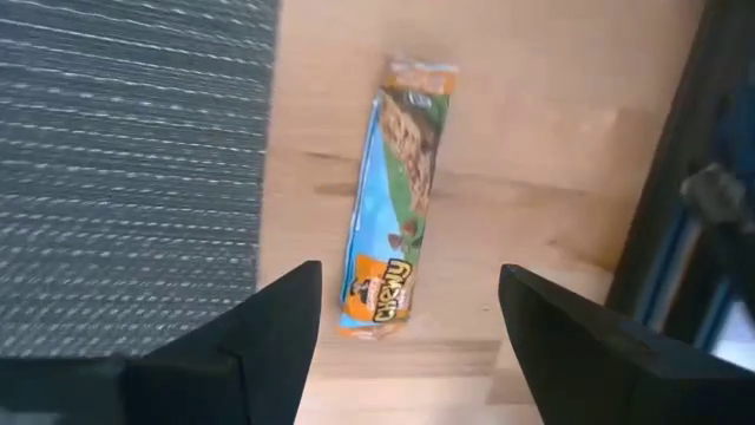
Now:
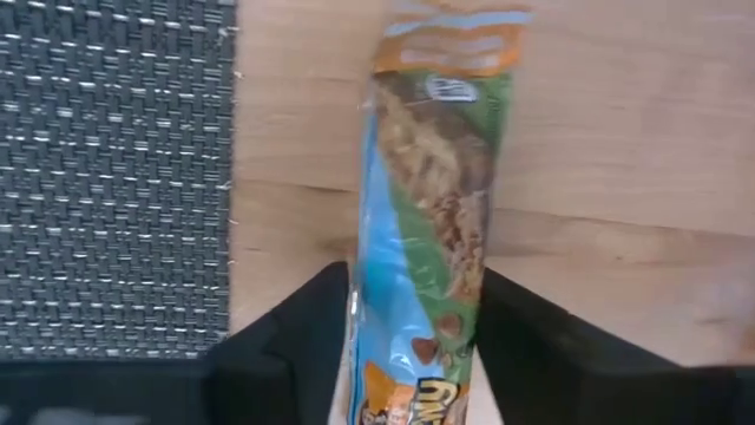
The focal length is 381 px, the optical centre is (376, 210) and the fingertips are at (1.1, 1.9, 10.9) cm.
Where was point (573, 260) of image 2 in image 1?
[469, 201]
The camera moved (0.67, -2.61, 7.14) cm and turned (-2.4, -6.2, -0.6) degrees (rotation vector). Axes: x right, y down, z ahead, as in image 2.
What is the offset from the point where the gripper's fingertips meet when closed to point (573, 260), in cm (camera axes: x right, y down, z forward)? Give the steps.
Same point in image 1: (469, 201)
Lens distortion: small
Corrected for the turn = (469, 201) rotated by (2.4, 6.2, 0.6) degrees = (514, 186)
Shift in y = 186 - 260 = -74 px
Pixels from centre = 186 - 210 = -24 px
Depth = (focal length × move down - pixels from centre × move ahead) / shift = (381 × (-2.61) - (-24) × 7.14) / (-74) = (-994.41 - (-171.36)) / (-74) = -823.05 / (-74) = 11.1 cm
Right of the camera = (x - centre x) × depth / focal length = (573 - 376) × 11.1 / 381 = 5.7 cm
Down from the camera = (y - centre y) × depth / focal length = (260 - 210) × 11.1 / 381 = 1.5 cm
Offset = (right, down, depth) - fingertips = (5.7, 1.5, 11.1) - (1.1, 1.9, 10.9) = (4.6, -0.4, 0.2) cm
Between the fingers? maybe
